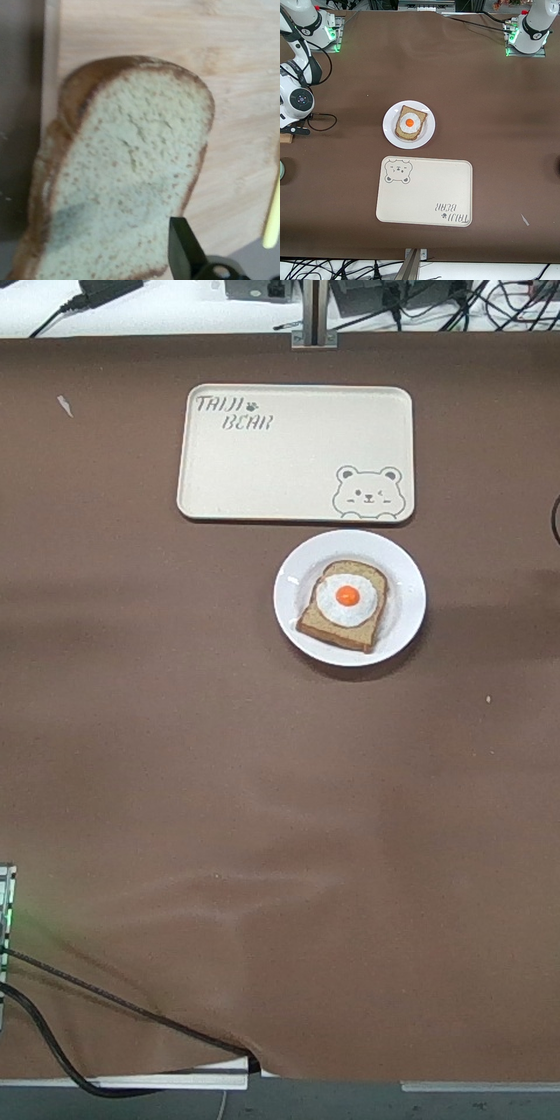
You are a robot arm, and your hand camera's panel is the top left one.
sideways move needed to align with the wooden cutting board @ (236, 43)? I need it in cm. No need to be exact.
10 cm to the right
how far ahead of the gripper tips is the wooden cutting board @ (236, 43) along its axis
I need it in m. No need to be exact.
0.07 m
